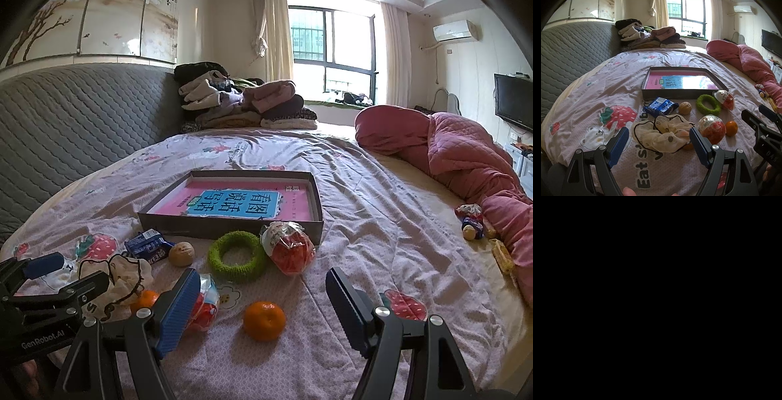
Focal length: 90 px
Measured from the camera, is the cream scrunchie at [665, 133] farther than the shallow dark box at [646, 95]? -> No.
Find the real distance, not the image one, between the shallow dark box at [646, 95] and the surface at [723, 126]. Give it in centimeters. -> 22.3cm.
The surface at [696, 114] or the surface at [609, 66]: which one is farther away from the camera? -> The surface at [609, 66].
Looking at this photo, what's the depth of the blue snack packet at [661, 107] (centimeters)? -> 21.6cm.
